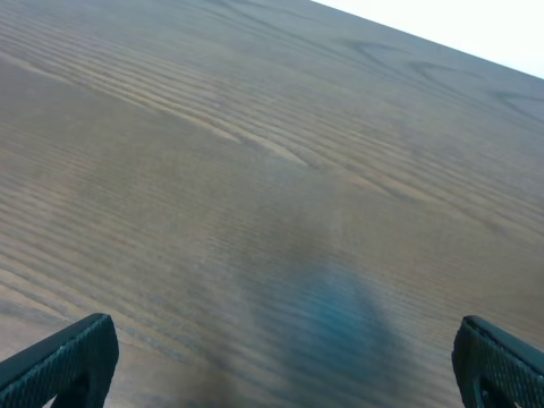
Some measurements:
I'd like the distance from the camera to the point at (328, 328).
approx. 9.0 inches
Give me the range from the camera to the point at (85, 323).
approx. 3.4 inches
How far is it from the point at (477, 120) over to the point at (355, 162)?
approx. 7.7 inches
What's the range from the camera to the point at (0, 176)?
approx. 10.1 inches
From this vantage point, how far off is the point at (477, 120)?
approx. 16.4 inches
